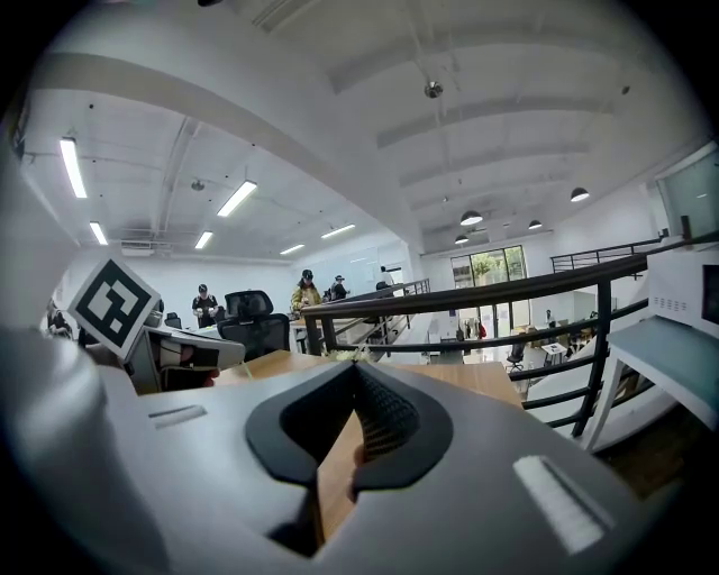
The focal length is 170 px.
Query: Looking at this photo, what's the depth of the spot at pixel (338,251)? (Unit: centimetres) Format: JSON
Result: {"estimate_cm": 599.1}
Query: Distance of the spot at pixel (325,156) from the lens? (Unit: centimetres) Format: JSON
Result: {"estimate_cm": 126.7}
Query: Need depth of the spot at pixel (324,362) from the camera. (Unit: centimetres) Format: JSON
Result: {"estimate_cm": 77.8}
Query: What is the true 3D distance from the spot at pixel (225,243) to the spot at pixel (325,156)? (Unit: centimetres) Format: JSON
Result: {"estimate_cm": 534.0}
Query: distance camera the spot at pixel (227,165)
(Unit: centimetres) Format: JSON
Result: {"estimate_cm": 227.9}
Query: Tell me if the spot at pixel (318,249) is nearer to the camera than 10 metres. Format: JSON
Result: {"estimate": true}
